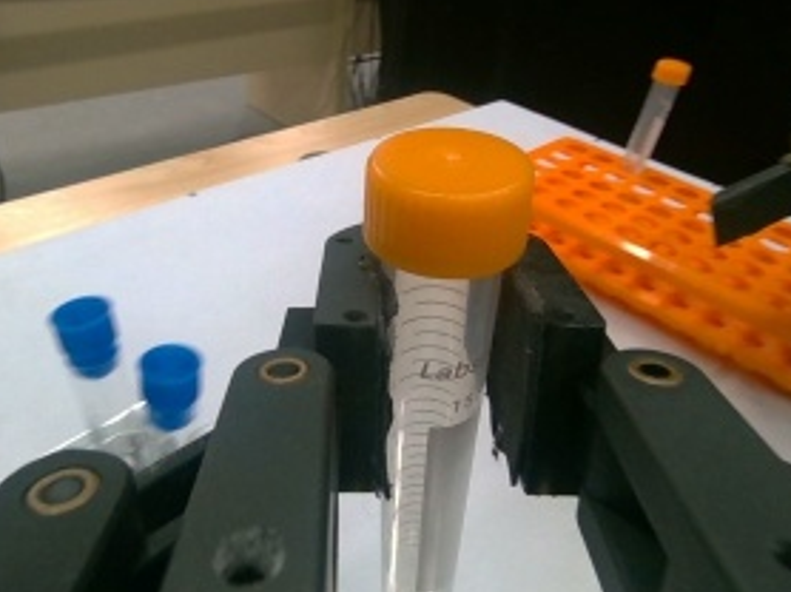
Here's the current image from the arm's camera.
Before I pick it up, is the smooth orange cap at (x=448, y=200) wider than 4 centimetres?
nope

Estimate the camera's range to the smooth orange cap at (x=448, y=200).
0.079 metres

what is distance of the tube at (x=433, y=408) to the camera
0.095 metres

